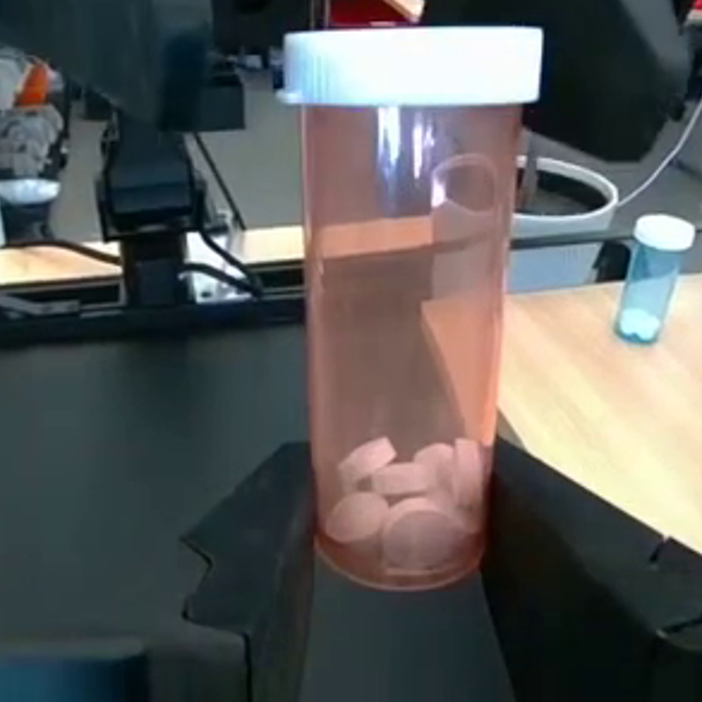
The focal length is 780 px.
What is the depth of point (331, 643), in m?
0.414
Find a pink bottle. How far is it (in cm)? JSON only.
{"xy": [410, 94], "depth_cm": 7.7}
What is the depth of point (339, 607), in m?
0.434
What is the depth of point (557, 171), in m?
0.632
